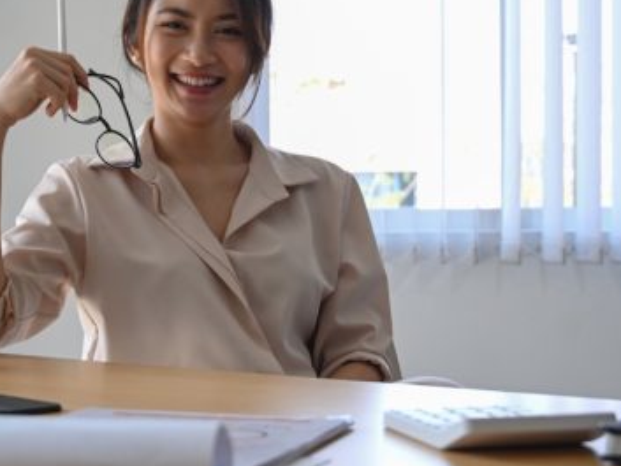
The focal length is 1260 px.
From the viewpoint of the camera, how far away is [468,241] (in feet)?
9.72

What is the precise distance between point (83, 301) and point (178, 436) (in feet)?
3.41

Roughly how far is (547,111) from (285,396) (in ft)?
5.96

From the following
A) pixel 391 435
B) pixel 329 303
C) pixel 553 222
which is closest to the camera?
pixel 391 435

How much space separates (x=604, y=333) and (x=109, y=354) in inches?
61.6

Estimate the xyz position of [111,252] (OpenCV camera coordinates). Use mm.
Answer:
(-279, 28, 1758)

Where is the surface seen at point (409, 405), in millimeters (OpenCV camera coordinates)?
(93, 164, 1225)

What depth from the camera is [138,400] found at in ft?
4.05

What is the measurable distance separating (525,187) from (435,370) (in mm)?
472

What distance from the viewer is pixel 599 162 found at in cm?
295

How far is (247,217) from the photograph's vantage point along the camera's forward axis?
6.02 feet

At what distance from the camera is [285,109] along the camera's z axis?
118 inches

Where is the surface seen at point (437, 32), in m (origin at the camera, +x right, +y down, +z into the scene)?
(0.29, -0.47, 2.98)

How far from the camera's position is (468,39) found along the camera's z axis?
298 centimetres

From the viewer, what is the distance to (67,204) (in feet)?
5.87

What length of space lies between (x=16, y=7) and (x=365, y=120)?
88 centimetres

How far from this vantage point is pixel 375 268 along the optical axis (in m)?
1.91

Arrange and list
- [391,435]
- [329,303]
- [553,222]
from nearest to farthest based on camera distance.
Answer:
1. [391,435]
2. [329,303]
3. [553,222]

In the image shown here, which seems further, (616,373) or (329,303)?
(616,373)

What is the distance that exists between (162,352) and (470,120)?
1.43m

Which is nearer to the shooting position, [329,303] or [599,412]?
[599,412]

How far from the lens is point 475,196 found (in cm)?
299
